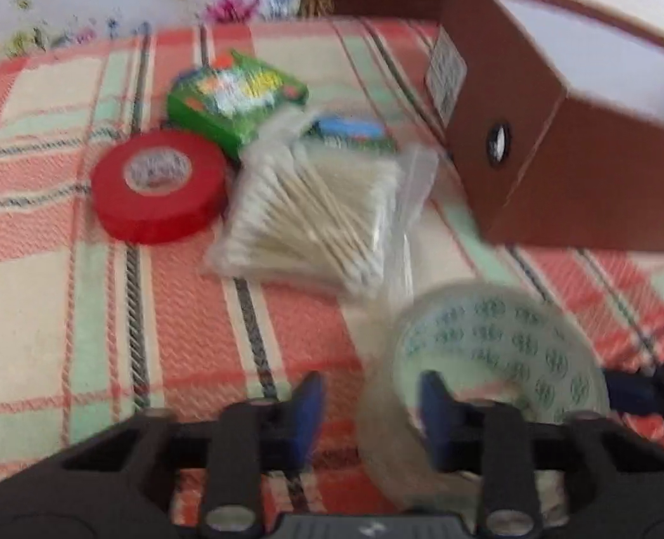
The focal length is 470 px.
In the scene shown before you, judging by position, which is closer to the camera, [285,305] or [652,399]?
[652,399]

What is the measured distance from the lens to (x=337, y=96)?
312 mm

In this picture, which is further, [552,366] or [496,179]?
[496,179]

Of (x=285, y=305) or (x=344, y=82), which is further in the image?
(x=344, y=82)

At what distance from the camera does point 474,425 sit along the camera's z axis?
99mm

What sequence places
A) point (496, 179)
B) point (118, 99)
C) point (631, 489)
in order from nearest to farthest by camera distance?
point (631, 489)
point (496, 179)
point (118, 99)

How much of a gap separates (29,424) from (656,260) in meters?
0.352

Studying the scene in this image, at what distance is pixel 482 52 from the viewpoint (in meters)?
0.239

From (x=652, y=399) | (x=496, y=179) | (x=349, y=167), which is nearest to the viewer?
(x=652, y=399)

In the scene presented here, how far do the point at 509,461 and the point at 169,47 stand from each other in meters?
0.368

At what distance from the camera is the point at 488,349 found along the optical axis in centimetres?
17.2

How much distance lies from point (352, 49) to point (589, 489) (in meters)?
0.368

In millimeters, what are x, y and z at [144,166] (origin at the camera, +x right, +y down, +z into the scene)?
(-93, -51, 218)

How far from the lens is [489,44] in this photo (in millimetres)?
228

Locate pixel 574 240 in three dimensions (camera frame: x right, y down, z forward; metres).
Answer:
(0.136, -0.017, 0.241)

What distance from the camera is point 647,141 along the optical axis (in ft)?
0.585

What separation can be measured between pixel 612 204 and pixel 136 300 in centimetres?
23.6

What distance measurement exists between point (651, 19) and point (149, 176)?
739mm

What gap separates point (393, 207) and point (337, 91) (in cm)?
15.4

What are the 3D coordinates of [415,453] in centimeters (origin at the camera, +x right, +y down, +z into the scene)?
(2.2, 5.0, 12.2)

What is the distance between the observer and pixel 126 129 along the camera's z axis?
0.850 ft

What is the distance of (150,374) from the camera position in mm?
168

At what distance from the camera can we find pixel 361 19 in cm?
41.6
